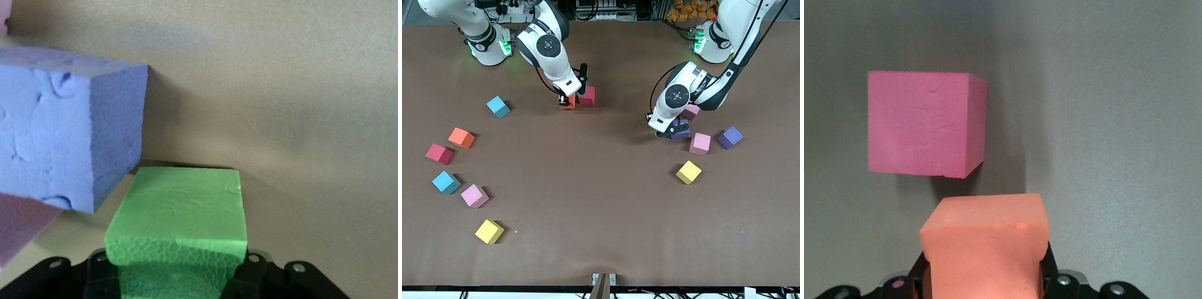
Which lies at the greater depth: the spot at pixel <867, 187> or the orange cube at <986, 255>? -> The spot at pixel <867, 187>.
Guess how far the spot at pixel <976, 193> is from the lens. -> 22.9cm.
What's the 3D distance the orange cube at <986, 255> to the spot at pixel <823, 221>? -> 18.4cm.
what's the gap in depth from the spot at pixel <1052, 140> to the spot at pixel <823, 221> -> 3.3cm.
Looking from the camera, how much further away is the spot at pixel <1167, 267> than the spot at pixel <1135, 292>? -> 11.2cm.
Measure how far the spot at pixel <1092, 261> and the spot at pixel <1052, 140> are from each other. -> 9.9cm.
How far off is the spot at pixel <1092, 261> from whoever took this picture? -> 22.3cm.
